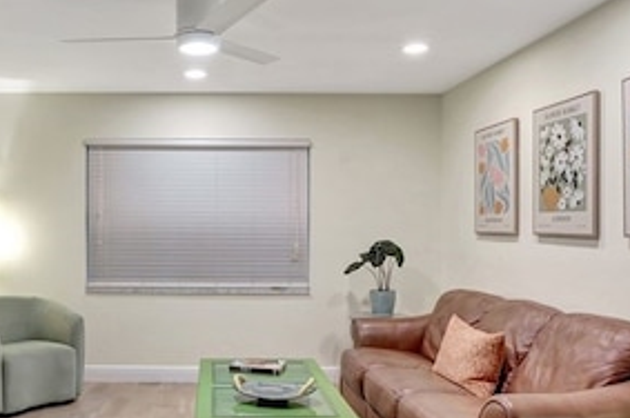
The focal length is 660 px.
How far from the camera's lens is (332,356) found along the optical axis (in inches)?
224

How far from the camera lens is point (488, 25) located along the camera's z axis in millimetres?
3936

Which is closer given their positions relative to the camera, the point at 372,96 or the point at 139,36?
the point at 139,36

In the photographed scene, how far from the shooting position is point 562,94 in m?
4.05

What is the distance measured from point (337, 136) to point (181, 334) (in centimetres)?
216

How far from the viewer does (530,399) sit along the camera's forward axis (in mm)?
2728

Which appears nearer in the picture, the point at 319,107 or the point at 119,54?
the point at 119,54

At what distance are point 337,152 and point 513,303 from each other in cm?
213

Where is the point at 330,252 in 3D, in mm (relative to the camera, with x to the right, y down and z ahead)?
(103, 377, 5705)

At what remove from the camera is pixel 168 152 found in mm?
5511

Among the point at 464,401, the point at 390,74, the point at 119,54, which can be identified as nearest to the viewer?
the point at 464,401

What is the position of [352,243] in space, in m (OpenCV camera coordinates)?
(0.29, 0.30, 5.74)

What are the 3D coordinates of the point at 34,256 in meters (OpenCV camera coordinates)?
(-2.42, 0.41, 5.33)

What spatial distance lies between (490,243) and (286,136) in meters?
1.87

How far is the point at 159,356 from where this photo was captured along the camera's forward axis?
5450mm

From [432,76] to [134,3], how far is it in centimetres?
268

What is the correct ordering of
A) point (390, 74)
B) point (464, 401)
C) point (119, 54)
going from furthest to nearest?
point (390, 74) > point (119, 54) > point (464, 401)

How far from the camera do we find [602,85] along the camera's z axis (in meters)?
3.66

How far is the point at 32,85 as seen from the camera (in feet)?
16.5

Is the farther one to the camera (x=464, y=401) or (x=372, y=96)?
(x=372, y=96)

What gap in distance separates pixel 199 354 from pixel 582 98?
11.4ft

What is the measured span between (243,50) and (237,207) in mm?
2339

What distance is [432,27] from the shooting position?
12.9ft
